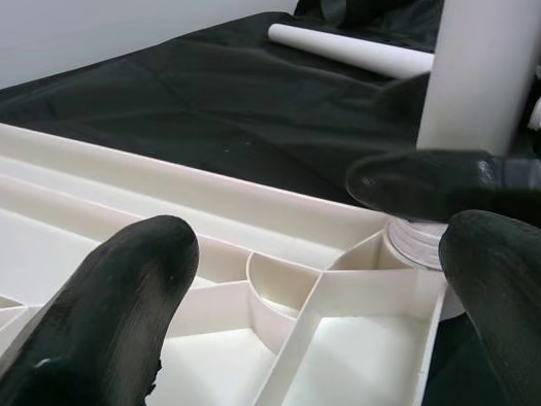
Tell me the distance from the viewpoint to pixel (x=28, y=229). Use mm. 244 mm
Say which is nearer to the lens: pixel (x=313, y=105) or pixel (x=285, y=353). Pixel (x=285, y=353)
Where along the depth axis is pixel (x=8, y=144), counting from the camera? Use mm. 289 mm
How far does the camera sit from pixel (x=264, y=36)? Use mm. 635 mm
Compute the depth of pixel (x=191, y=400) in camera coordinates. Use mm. 150 mm
